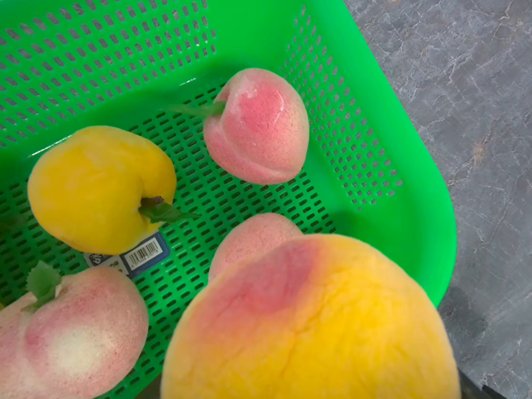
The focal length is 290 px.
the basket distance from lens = 7.0 in.
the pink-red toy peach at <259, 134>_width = 2.3 in.
